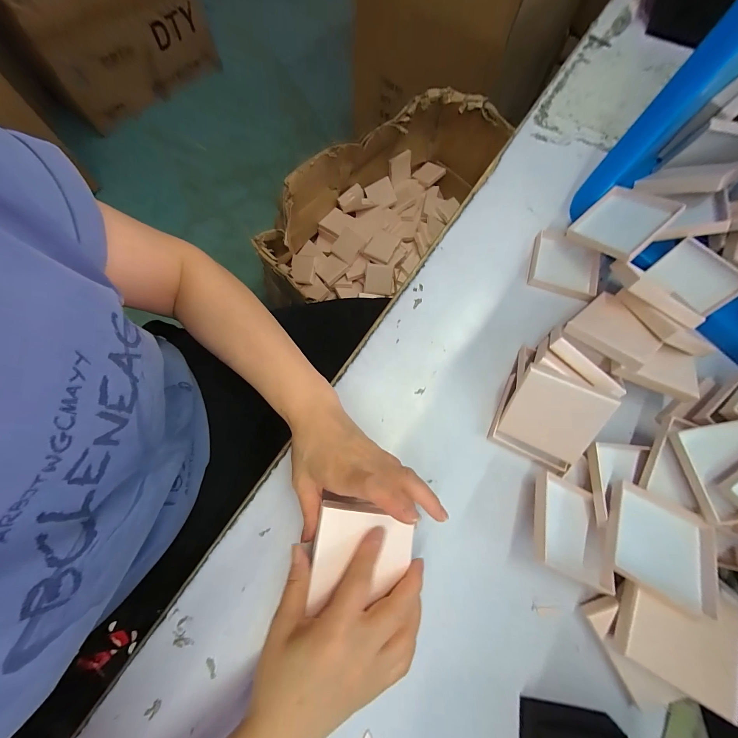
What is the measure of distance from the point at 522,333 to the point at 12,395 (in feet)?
1.335

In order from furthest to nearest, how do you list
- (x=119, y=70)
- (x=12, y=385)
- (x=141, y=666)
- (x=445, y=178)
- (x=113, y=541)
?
1. (x=119, y=70)
2. (x=445, y=178)
3. (x=141, y=666)
4. (x=113, y=541)
5. (x=12, y=385)

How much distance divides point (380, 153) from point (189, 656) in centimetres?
106.9

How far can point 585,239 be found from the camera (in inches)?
14.10

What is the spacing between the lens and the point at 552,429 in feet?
0.974

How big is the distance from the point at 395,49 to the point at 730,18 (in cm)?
146.3

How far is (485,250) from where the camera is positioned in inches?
15.39

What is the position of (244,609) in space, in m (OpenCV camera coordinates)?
(-0.108, 0.209, 0.271)

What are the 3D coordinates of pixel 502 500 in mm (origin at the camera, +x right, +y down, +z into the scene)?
(132, 130, 309)

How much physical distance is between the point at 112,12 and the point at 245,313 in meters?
1.914

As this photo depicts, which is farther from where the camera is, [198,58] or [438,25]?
[198,58]

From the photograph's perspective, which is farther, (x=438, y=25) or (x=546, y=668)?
(x=438, y=25)

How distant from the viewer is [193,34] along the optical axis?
1372mm

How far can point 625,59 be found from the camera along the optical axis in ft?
1.721

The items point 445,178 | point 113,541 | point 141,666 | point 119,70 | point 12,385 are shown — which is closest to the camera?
point 12,385

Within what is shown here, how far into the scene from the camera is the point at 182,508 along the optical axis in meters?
0.274

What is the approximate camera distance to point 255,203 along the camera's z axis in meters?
1.392

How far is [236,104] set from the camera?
1.541 metres

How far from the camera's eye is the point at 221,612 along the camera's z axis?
0.270 metres

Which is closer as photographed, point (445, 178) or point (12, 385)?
point (12, 385)

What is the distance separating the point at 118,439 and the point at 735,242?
0.616 metres

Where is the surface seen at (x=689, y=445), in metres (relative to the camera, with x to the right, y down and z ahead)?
(0.279, 0.067, 0.272)

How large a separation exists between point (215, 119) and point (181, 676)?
6.666ft
